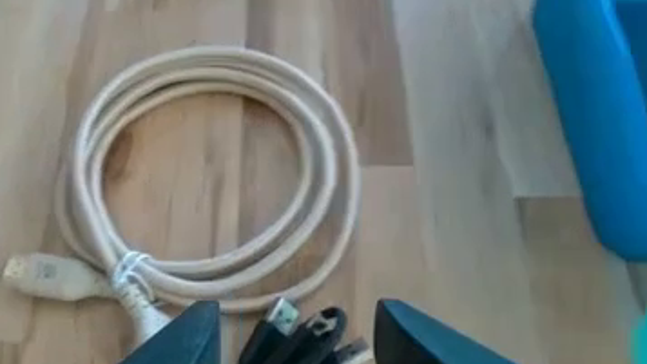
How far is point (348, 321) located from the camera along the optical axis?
0.853 ft

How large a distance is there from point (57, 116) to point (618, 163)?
0.276 meters

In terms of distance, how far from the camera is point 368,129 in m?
0.317

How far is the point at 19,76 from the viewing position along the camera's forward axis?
325 mm

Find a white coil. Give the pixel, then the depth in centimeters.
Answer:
(212, 174), 29.7 centimeters

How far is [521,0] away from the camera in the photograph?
37.4 centimetres

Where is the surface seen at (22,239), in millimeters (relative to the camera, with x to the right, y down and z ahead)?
(-147, 28, 270)

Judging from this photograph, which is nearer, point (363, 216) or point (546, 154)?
point (363, 216)

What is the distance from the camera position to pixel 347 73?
0.337 metres

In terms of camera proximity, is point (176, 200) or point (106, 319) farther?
point (176, 200)

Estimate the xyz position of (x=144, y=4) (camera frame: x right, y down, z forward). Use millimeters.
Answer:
(-112, -110, 361)

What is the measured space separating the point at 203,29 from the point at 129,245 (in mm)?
146

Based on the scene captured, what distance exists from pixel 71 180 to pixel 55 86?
0.083m

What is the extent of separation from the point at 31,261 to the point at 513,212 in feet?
0.754

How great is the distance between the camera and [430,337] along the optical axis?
8.8 centimetres

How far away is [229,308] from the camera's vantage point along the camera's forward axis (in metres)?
0.255

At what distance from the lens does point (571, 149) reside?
313 millimetres
